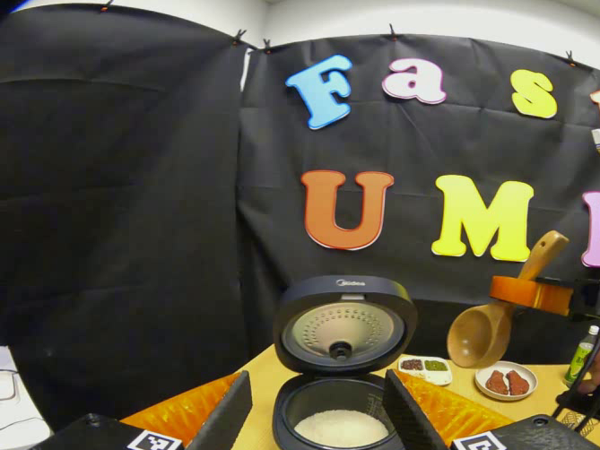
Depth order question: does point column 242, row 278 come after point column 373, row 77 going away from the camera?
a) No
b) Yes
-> b
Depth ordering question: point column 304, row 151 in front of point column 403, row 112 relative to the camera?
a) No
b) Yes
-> a
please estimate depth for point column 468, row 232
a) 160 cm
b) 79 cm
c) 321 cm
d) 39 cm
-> b
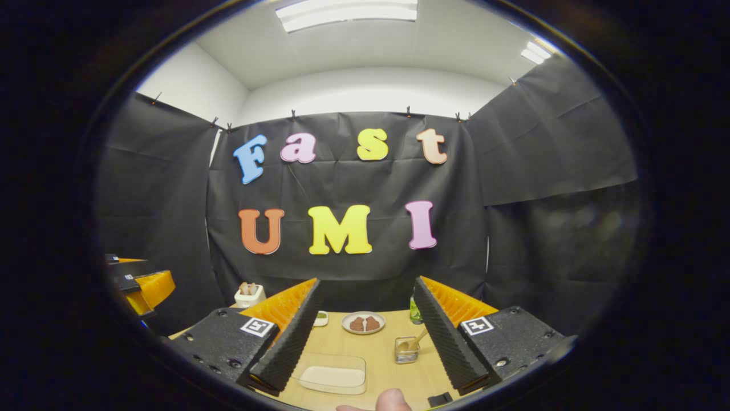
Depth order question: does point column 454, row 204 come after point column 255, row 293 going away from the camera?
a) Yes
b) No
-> a
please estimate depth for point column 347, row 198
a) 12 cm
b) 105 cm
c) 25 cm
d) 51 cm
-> b
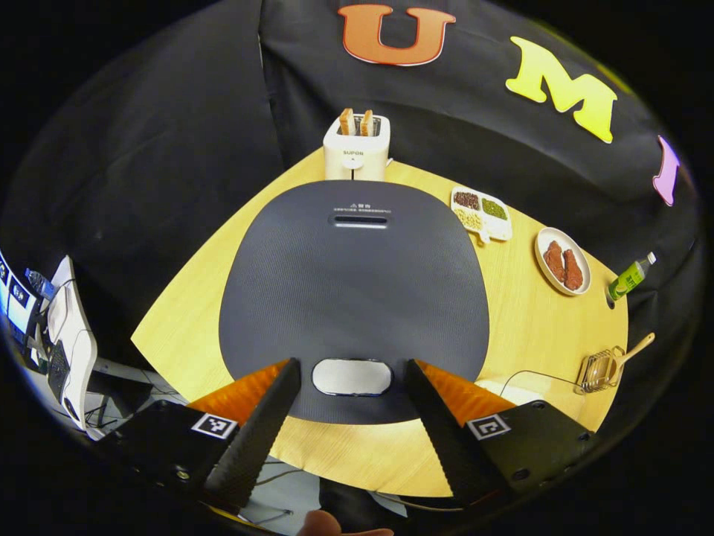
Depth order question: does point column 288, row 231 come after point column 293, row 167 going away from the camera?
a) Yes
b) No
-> b
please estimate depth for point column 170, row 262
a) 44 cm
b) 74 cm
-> b
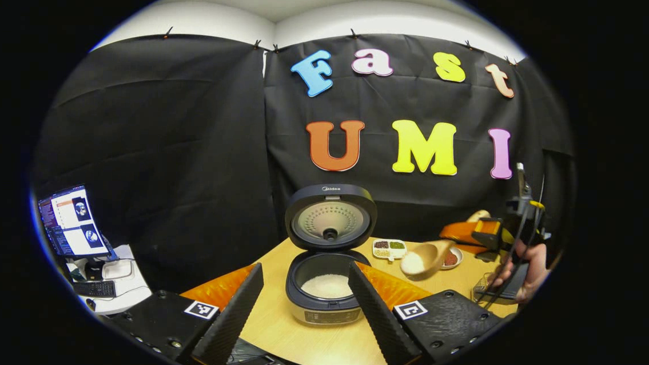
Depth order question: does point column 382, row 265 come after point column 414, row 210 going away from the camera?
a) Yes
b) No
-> b
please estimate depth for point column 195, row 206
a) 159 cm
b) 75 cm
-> b
